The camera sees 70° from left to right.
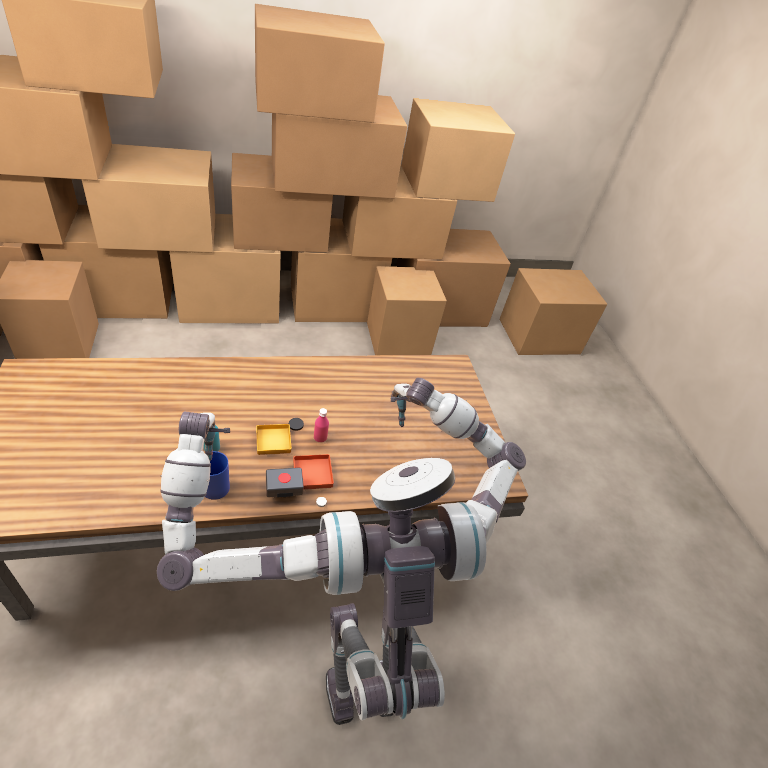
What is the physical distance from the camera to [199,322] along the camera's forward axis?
3898 mm

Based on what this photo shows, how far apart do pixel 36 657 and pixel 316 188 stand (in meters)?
2.760

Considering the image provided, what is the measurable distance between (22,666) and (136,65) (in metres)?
2.817

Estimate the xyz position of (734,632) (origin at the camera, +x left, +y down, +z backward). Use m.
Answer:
(-1.825, 1.294, -2.824)

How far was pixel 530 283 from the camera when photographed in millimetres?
4034

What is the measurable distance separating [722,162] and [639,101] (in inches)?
39.14

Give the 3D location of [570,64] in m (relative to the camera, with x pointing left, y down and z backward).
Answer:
(-1.310, -2.244, -3.810)

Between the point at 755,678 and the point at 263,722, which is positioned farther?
the point at 755,678

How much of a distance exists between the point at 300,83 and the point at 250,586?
2588mm

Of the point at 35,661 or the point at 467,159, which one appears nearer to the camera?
the point at 35,661

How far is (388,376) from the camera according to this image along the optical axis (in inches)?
106.53

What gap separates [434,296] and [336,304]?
2.557 feet

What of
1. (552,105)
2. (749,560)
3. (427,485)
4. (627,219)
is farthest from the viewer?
(627,219)

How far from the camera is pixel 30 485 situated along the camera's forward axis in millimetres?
1993

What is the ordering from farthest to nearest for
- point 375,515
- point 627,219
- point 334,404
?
1. point 627,219
2. point 334,404
3. point 375,515

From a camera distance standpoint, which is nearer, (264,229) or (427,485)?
(427,485)

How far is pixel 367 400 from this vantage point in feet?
8.416

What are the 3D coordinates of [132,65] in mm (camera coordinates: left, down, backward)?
(1263, -1599, -2723)

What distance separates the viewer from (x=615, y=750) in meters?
2.344

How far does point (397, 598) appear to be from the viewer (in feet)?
5.055

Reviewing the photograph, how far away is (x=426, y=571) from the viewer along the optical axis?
1.551m

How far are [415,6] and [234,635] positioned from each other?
372.3 centimetres

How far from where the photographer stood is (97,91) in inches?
109.26
